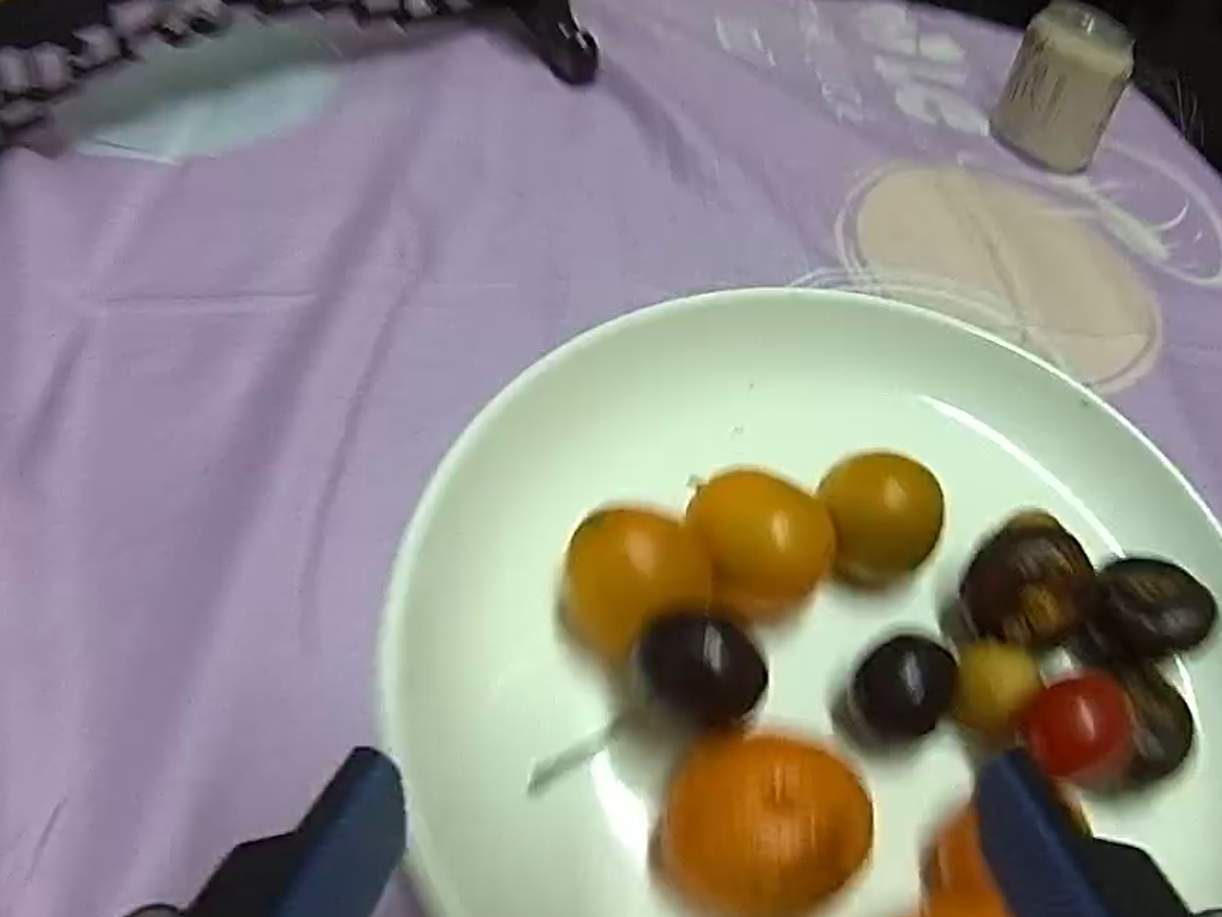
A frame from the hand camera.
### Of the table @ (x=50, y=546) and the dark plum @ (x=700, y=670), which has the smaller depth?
the dark plum

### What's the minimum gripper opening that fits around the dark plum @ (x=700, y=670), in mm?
29 mm

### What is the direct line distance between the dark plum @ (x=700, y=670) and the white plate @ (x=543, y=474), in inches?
3.2 in

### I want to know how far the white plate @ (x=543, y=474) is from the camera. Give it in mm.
232 mm

